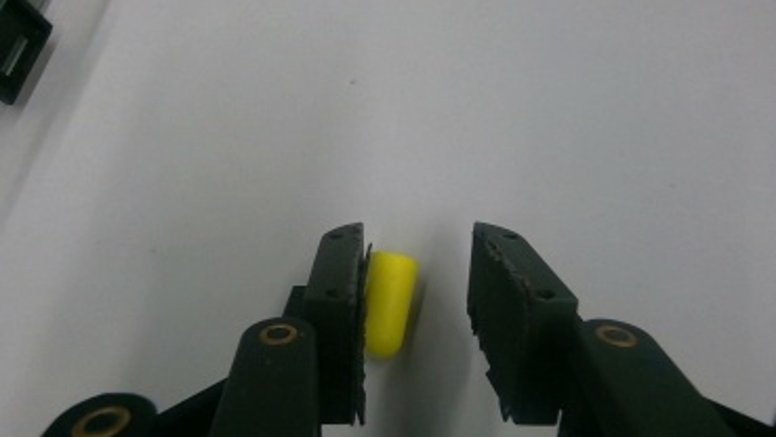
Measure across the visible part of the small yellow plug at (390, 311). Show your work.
Real size ≈ 2.5 cm
Edge pixels: (388, 358), (393, 253)
Apparent size = sqrt((393 - 388)^2 + (358 - 253)^2) = 105 px
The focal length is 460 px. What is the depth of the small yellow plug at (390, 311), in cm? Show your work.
Depth = focal length * real size / apparent size = 460 * 2.5 / 105 = 11.0 cm
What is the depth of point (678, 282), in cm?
12.1
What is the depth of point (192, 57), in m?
0.14
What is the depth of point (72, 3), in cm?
14.4
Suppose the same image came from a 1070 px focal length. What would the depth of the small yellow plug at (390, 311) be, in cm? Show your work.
Depth = focal length * real size / apparent size = 1070 * 2.5 / 105 = 25.5 cm
